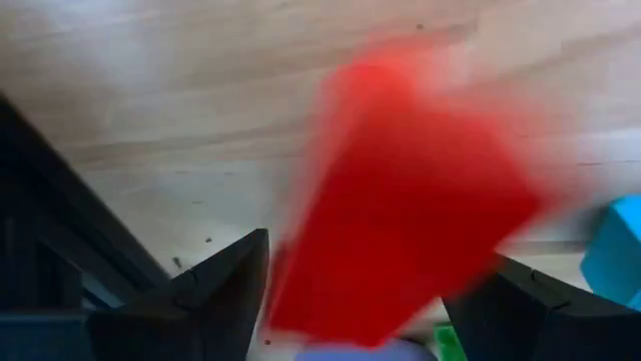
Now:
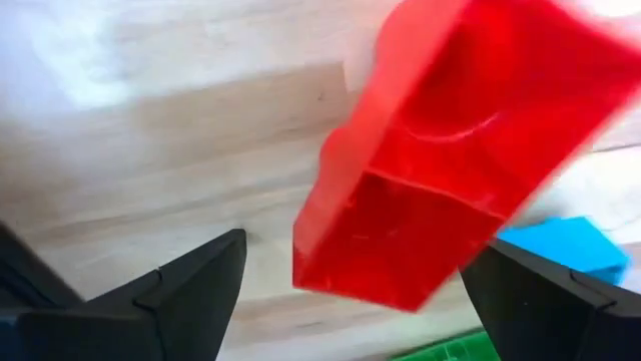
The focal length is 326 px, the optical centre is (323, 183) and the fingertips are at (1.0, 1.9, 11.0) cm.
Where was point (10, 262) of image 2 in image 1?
[53, 181]
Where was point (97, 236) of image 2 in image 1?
[140, 160]
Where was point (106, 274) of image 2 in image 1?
[151, 204]
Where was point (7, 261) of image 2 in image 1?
[50, 180]
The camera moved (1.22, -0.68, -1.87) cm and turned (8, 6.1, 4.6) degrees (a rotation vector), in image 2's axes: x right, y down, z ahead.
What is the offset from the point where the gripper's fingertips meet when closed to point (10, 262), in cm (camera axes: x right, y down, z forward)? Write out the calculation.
In image 1: (53, 181)
Lens distortion: small
Corrected for the turn = (53, 181) rotated by (-8, -6.1, -4.6) degrees = (-13, 255)
Disparity in x = -13 - 10 = -23 px
Pixels from centre = -13 - 323 = -336 px
Depth = (focal length * move right - pixels from centre * move ahead) / disparity = (326 * 1.22 - (-336) * (-1.87)) / (-23) = (397.72 - 628.32) / (-23) = -230.6 / (-23) = 10.0 cm
Right of the camera = (x - centre x) * depth / focal length = (10 - 323) * 10.0 / 326 = -9.6 cm
Down from the camera = (y - centre y) * depth / focal length = (262 - 183) * 10.0 / 326 = 2.4 cm
Offset = (right, down, depth) - fingertips = (-9.6, 2.4, 10.0) - (1.0, 1.9, 11.0) = (-10.6, 0.5, -1.0) cm
Between the fingers? no
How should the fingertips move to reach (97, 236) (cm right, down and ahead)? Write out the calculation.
In image 1: (140, 160)
Lens distortion: small
Corrected for the turn = (140, 160) rotated by (-8, -6.1, -4.6) degrees = (91, 223)
Disparity in y = 223 - 236 = -13 px
Pixels from centre = 223 - 183 = 40 px
Depth = (focal length * move down - pixels from centre * move ahead) / disparity = (326 * (-0.68) - 40 * (-1.87)) / (-13) = (-221.68 - (-74.8)) / (-13) = -146.88 / (-13) = 11.3 cm
Right of the camera = (x - centre x) * depth / focal length = (97 - 323) * 11.3 / 326 = -7.8 cm
Down from the camera = (y - centre y) * depth / focal length = (236 - 183) * 11.3 / 326 = 1.8 cm
Offset = (right, down, depth) - fingertips = (-7.8, 1.8, 11.3) - (1.0, 1.9, 11.0) = (-8.8, -0.1, 0.3) cm
Between the fingers? no
